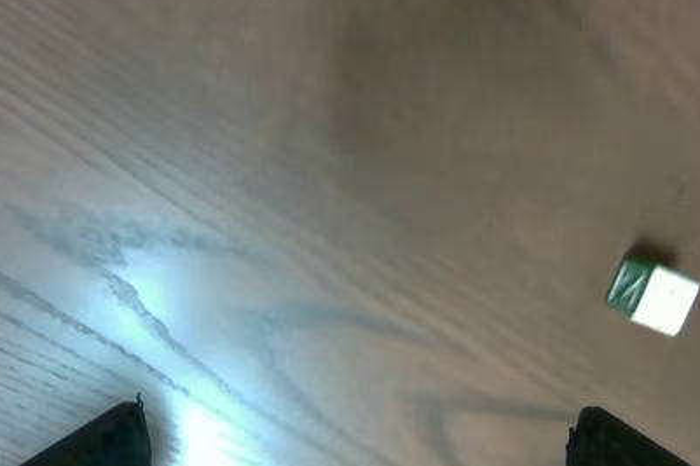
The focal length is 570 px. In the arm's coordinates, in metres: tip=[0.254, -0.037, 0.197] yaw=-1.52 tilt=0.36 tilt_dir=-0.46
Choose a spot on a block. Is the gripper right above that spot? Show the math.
Block: pixel (653, 294)
Going straight down, the gripper lands at: (287, 242)
Error right in the picture ≈ 0.193 m
Error up in the picture ≈ -0.027 m
Picture right, in the arm's axes = (cos(yaw), sin(yaw)) = (cos(-1.52), sin(-1.52)) = (0.051, -0.999)
Picture up, in the arm's axes = (-sin(yaw), cos(yaw)) = (0.999, 0.051)
Move = error right × picture right + error up × picture up = 0.193 × (0.051, -0.999) + (-0.027) × (0.999, 0.051) = (-0.017, -0.194) m
Target = tip + move = (0.254, -0.037) + (-0.017, -0.194) = (0.237, -0.231) m
Distance to move = √((-0.017)² + (-0.194)²) = 0.195 m
Lined up (within 0.02 m)? 0.195 ≥ 0.02, so no
